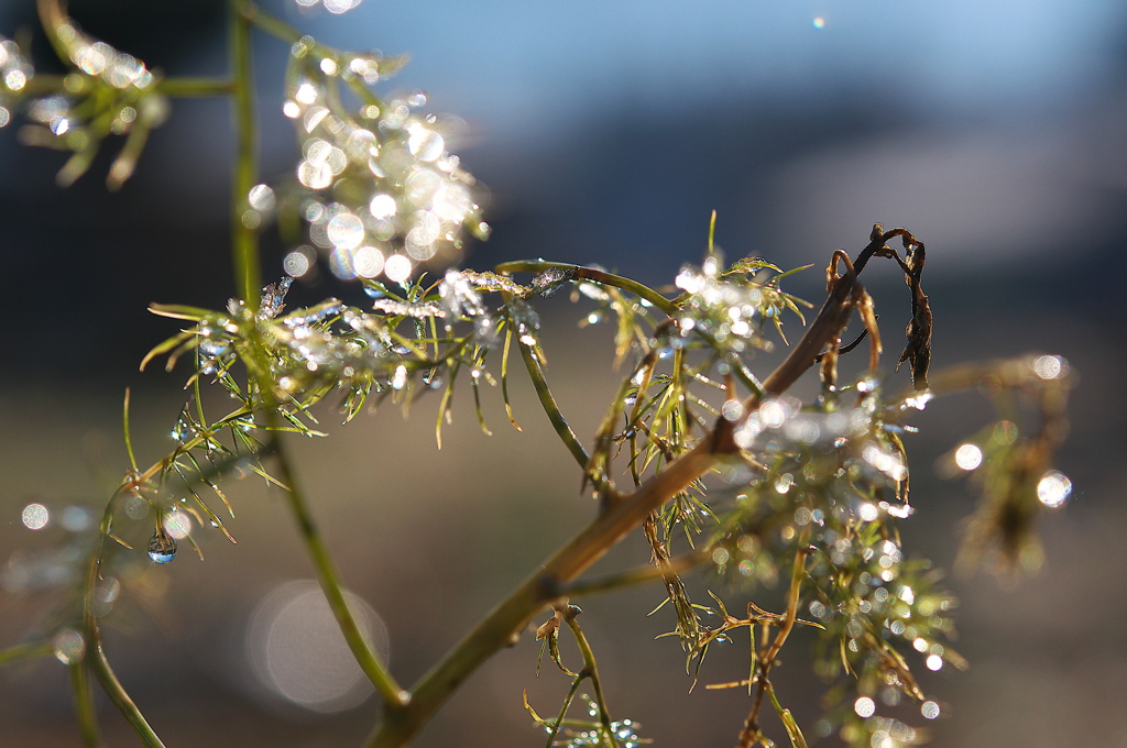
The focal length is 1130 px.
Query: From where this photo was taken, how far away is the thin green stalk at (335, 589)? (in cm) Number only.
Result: 12.0
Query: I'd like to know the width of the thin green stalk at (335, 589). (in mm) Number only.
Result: 2
